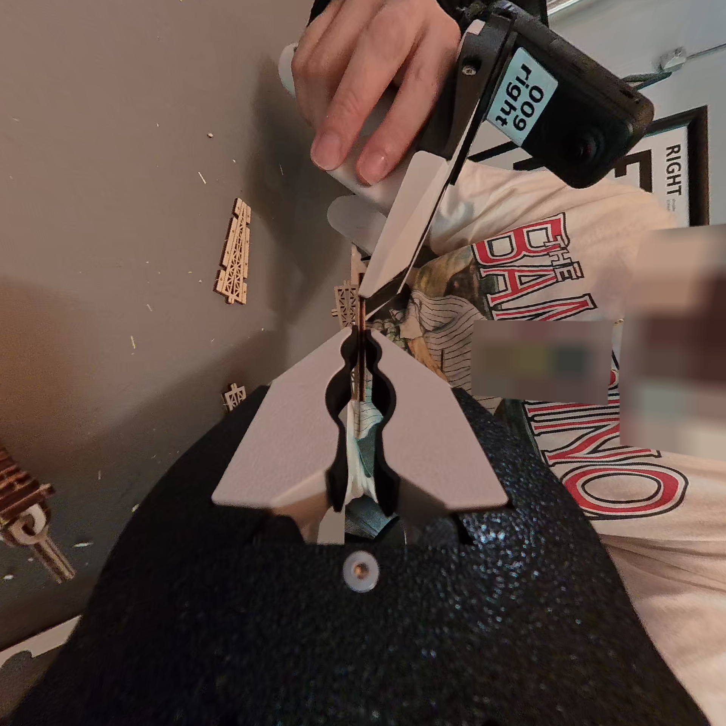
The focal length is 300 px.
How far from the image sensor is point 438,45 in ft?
0.46

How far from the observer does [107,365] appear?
0.371 ft

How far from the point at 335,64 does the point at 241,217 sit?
0.09 metres

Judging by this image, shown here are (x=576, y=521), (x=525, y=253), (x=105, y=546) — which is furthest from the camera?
(x=525, y=253)

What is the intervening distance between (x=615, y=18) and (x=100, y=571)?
4447 mm

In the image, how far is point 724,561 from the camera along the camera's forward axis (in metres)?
0.26

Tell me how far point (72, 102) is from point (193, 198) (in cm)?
4.7

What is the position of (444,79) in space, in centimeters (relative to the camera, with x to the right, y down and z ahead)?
(3.8, -13.1, 14.1)

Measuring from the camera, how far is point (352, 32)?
0.485 feet

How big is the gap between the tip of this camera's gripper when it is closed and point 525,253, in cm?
33.0

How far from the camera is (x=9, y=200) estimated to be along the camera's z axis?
0.305ft

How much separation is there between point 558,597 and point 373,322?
0.31 m

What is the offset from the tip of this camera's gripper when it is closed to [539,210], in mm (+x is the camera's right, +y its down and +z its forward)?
(229, -184, 243)

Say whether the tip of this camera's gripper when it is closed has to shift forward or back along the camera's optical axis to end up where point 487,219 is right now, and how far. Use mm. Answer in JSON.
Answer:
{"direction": "forward", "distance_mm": 265}

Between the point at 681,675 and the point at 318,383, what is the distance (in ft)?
1.27

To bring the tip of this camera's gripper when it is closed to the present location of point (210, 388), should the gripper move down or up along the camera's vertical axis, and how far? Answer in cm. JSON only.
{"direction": "down", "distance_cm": 2.7}

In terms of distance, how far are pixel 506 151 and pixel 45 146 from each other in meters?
0.93

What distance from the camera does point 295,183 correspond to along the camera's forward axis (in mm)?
226

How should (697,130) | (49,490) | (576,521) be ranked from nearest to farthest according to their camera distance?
(576,521) → (49,490) → (697,130)

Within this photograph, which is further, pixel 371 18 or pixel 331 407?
pixel 371 18

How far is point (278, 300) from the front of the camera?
7.95 inches

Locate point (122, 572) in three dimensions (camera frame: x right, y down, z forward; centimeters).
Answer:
(-4.2, 3.7, 5.3)

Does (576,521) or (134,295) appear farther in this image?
(134,295)

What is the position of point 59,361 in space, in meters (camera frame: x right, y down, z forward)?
(-0.101, -0.001, 0.101)

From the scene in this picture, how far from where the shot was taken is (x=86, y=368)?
0.11 metres

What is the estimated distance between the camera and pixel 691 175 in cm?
57.0

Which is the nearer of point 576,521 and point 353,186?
point 576,521
